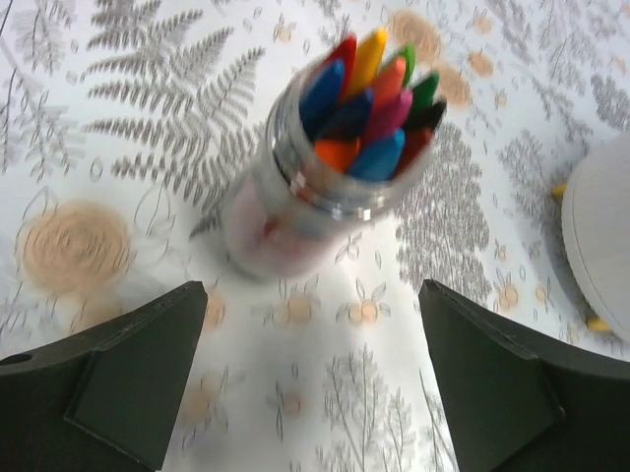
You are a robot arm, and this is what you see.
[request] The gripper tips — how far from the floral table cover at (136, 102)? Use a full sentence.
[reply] The floral table cover sits 123 millimetres from the gripper's fingertips.
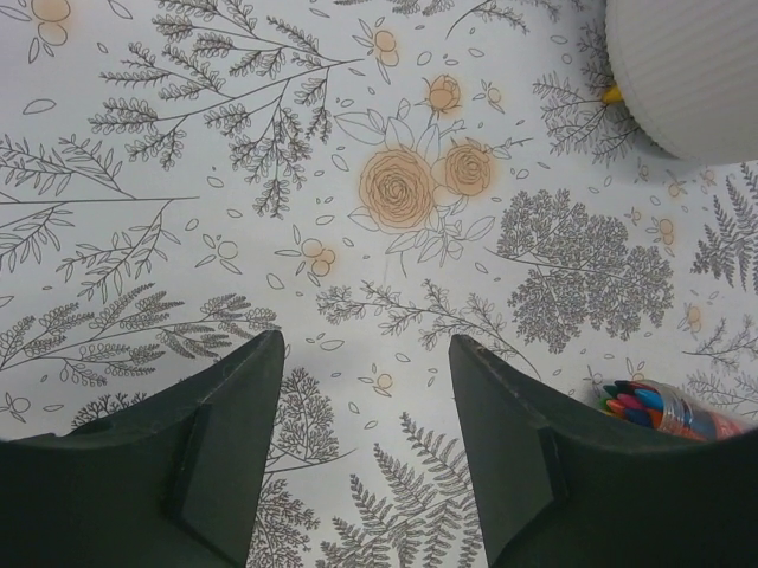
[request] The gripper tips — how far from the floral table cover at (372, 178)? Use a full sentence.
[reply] The floral table cover sits 100 millimetres from the gripper's fingertips.
